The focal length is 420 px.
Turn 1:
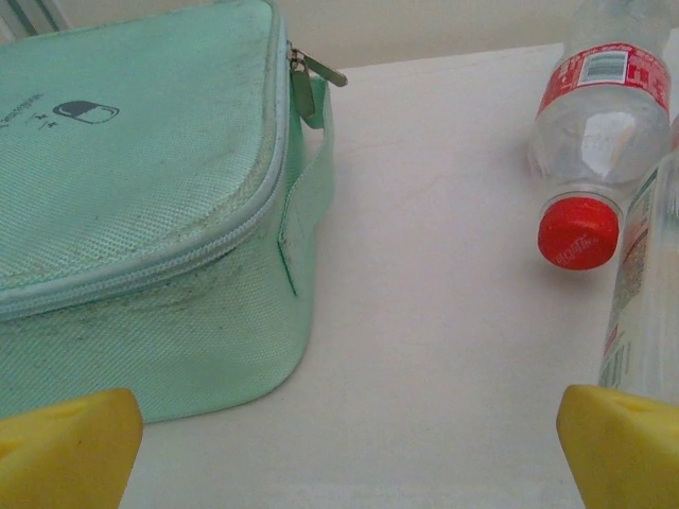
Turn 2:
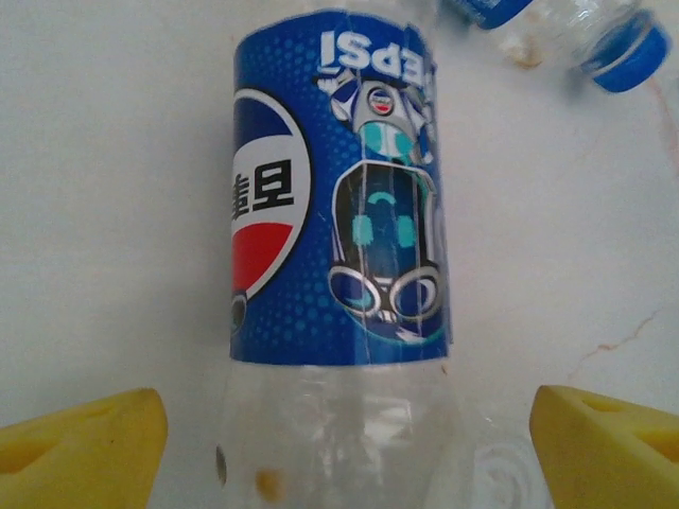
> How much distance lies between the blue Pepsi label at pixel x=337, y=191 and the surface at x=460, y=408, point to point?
11.2 centimeters.
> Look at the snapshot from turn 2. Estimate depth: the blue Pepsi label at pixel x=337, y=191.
8.4 centimeters.
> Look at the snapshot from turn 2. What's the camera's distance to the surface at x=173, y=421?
12.0 centimeters.
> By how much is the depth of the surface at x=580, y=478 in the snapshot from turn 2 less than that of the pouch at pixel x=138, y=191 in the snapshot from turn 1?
6.5 centimeters.
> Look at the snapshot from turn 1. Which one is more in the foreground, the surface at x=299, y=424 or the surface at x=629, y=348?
The surface at x=629, y=348.
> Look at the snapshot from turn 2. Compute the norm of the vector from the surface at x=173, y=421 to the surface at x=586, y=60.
22.3 centimeters.
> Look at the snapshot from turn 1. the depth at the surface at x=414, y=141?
29.6 centimeters.
